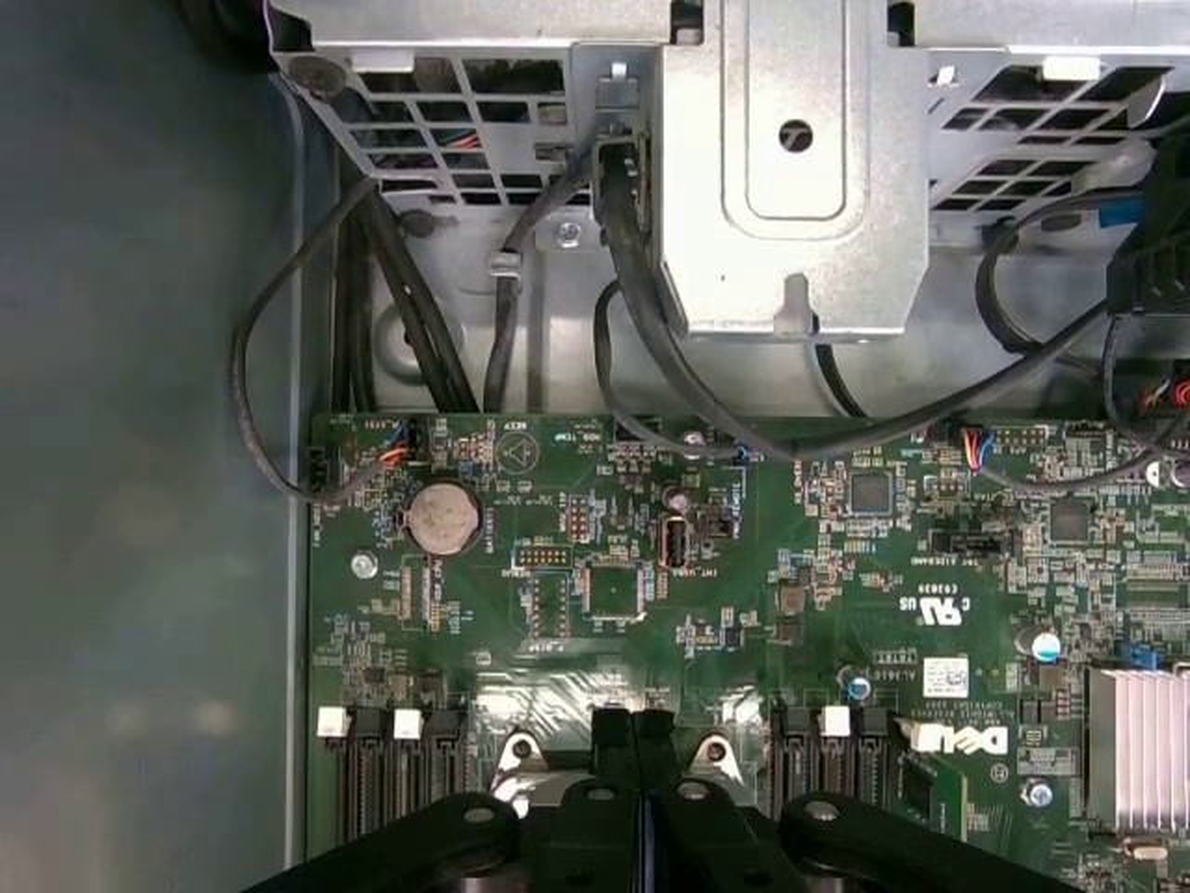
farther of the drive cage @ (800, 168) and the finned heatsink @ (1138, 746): the finned heatsink
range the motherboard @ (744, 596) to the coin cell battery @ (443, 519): 8.9 centimeters
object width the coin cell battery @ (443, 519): 2.1 centimeters
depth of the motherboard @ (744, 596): 21.2 centimeters
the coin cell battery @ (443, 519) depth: 20.7 centimeters
